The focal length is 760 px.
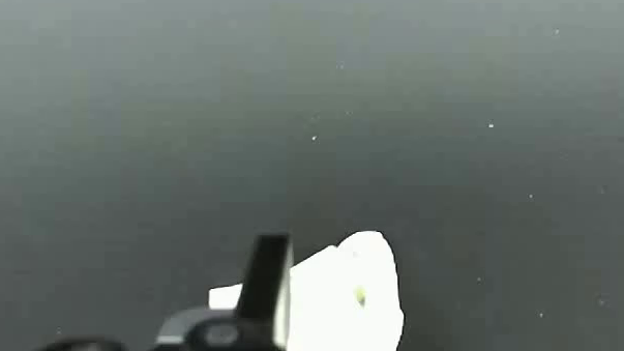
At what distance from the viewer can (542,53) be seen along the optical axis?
0.498 metres

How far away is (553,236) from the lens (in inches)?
21.15

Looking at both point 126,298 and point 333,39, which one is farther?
point 126,298

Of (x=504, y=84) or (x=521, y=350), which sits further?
(x=521, y=350)

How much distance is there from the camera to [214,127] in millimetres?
523

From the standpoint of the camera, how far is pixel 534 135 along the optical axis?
0.515m

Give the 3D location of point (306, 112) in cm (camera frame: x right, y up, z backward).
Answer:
(-0.3, 4.3, -51.7)

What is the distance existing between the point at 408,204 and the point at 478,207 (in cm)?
5.0

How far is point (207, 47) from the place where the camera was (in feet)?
1.661

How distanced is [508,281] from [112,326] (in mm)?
295

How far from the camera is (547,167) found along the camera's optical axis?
52.2cm

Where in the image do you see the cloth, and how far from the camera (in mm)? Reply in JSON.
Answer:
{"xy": [344, 313], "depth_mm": 506}

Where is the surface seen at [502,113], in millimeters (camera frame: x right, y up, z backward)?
(130, 42, -511)

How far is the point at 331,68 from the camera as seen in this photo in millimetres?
507

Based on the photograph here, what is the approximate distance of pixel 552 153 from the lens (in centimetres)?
51.9

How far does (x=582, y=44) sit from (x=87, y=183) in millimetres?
351

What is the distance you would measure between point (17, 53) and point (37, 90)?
0.027m
